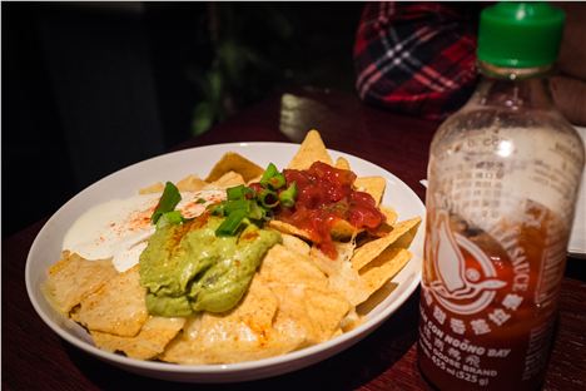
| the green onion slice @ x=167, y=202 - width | 0.010 meters |
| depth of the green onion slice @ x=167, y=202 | 0.568 meters |
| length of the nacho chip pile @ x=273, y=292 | 0.190 meters |
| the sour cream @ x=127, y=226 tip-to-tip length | 0.105 meters |
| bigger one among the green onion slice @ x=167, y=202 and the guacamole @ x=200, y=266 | the guacamole |
